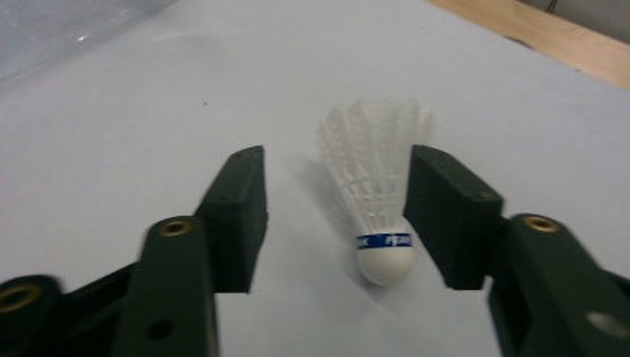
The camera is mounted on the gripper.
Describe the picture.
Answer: A white shuttlecock with a blue band lies on a pale surface between the open dark jaws of a gripper.
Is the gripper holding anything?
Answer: No, its jaws are open and it doesn't appear to be holding anything.
Say the depth of the white feather shuttlecock at (x=376, y=201). A rough figure will do.
Answer: Roughly 161 mm from the viewpoint.
For this image, determine the depth of the point at (x=223, y=82). A rough figure will do.
Answer: Approximately 228 mm.
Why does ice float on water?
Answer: Ice floats because it is less dense than liquid water.
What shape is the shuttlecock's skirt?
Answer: It is shaped like a flared cone.
Which of the point at (x=271, y=92) or the point at (x=354, y=320) is the shorter distance from the camera?
Answer: The closer one is the point at (x=354, y=320).
